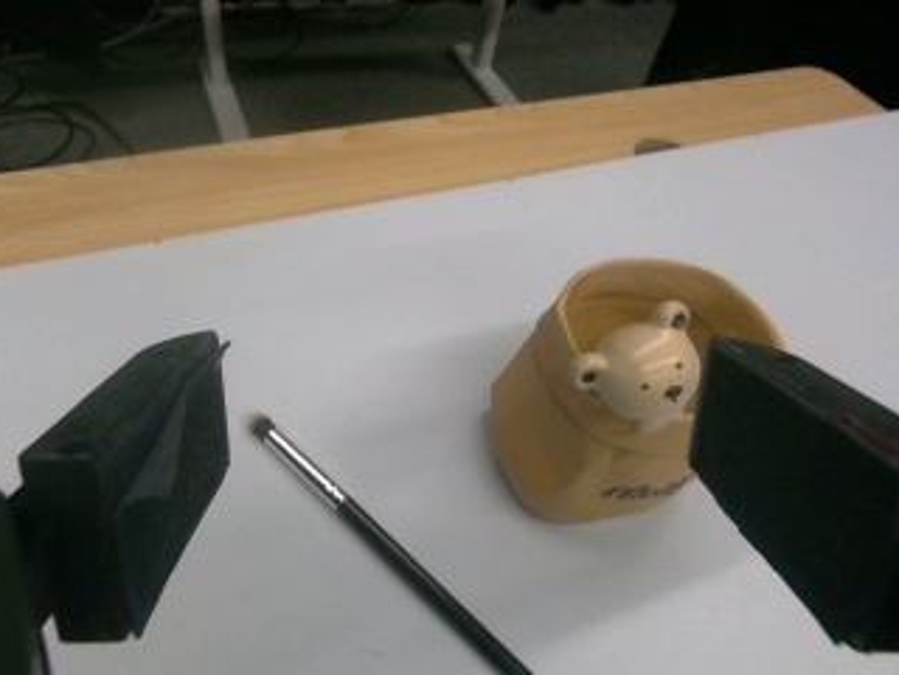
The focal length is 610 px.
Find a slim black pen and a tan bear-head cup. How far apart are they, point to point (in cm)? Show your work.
Slim black pen: pixel (338, 499), depth ≈ 22.8 cm
Tan bear-head cup: pixel (594, 386), depth ≈ 16.8 cm
Offset across the image ≈ 9.0 cm
Depth offset = 22.8 - 16.8 = 6.0 cm
Total distance = √(offset across the image² + depth offset²) = √(9.0² + 6.0²) = 10.8 cm
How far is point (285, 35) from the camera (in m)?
1.76
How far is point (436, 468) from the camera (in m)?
0.24
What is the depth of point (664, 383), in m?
0.16
